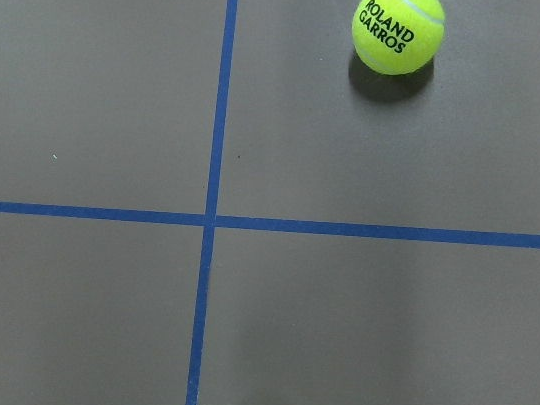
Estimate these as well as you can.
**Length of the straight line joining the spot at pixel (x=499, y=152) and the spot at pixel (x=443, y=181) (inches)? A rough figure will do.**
2 inches

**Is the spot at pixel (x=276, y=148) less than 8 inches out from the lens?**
no

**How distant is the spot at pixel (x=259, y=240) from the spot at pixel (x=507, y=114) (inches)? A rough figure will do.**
9 inches

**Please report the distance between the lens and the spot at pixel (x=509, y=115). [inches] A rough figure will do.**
14 inches

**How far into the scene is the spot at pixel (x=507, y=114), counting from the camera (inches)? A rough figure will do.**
14 inches

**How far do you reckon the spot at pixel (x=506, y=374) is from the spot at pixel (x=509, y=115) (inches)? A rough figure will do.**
8 inches

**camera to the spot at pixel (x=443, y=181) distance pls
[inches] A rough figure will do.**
14 inches

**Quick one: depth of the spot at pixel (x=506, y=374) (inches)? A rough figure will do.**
13 inches

